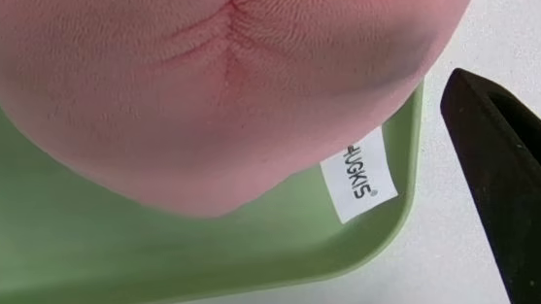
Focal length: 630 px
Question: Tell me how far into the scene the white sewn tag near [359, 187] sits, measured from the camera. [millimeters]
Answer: 245

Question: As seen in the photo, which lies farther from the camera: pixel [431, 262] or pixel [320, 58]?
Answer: pixel [431, 262]

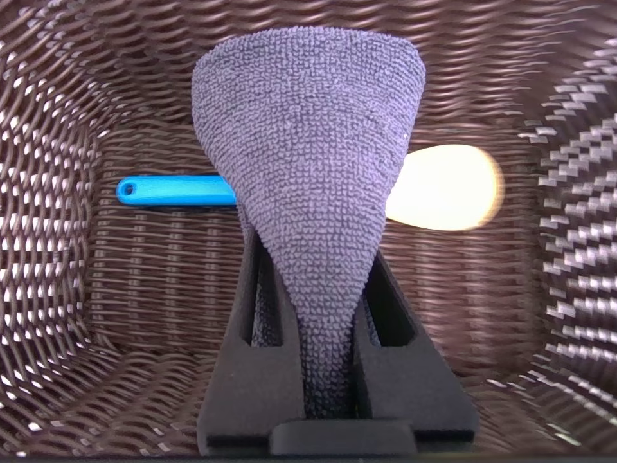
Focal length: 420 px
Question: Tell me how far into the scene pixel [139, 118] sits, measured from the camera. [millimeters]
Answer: 224

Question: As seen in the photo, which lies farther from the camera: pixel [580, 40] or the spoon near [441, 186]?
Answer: spoon near [441, 186]

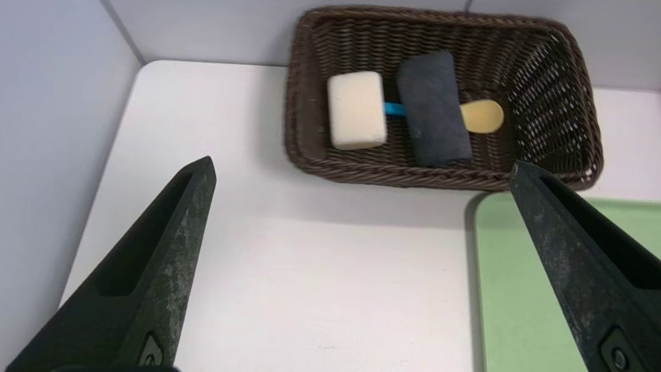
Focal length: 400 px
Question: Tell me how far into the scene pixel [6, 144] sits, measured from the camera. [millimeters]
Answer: 343

